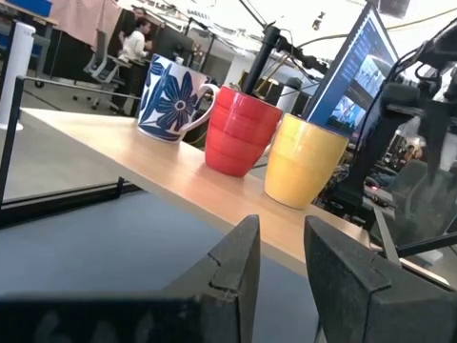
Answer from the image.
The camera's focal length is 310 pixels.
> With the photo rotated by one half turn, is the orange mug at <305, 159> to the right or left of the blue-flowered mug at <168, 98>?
left
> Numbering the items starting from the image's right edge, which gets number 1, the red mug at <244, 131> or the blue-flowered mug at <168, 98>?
the red mug
